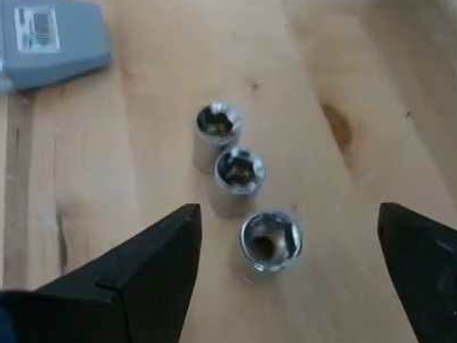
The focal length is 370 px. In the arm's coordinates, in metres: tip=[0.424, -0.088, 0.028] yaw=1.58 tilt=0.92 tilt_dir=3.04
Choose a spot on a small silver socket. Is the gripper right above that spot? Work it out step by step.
Small silver socket: at (217, 120)
Going straight down, the gripper lands at: (286, 225)
Error right in the picture ≈ -0.024 m
Error up in the picture ≈ 0.037 m
Picture right, in the arm's axes = (cos(yaw), sin(yaw)) = (cos(1.58), sin(1.58)) = (-0.009, 1.000)
Picture up, in the arm's axes = (-sin(yaw), cos(yaw)) = (-1.000, -0.009)
Move = error right × picture right + error up × picture up = -0.024 × (-0.009, 1.000) + 0.037 × (-1.000, -0.009) = (-0.037, -0.024) m
New position = tip + move = (0.424, -0.088) + (-0.037, -0.024) = (0.387, -0.112) m
Distance to move = √((-0.037)² + (-0.024)²) = 0.044 m
Lined up (within 0.02 m)? 0.044 ≥ 0.02, so no
